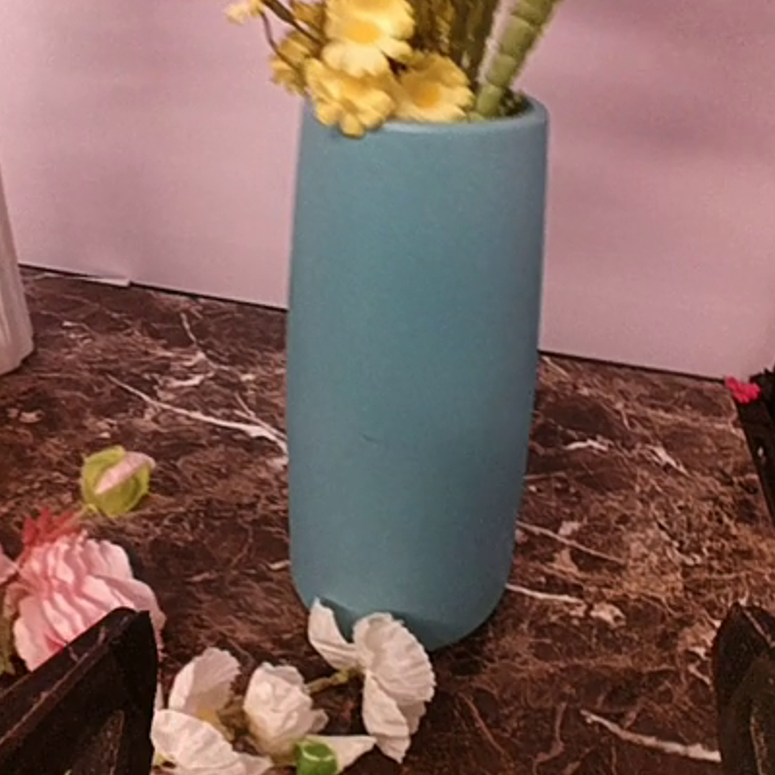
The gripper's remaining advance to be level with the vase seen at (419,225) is 4.0 inches.
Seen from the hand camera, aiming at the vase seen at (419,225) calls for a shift up.
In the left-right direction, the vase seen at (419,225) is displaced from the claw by 0.2 inches to the left.
